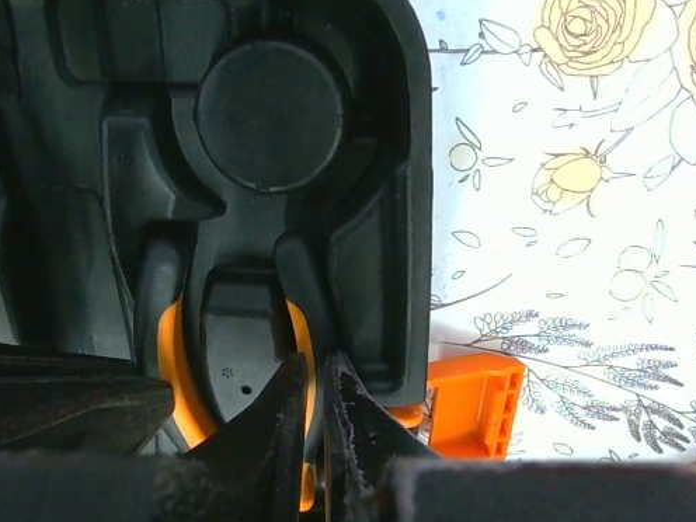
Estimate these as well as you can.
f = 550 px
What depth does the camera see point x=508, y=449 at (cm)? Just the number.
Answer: 18.5
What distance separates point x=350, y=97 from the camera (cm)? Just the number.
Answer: 13.5
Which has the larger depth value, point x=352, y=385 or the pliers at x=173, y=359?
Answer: pliers at x=173, y=359
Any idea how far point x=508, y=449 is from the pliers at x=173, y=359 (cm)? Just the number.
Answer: 11.6
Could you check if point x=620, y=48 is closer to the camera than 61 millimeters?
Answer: nope
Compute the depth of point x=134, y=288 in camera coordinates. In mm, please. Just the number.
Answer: 145
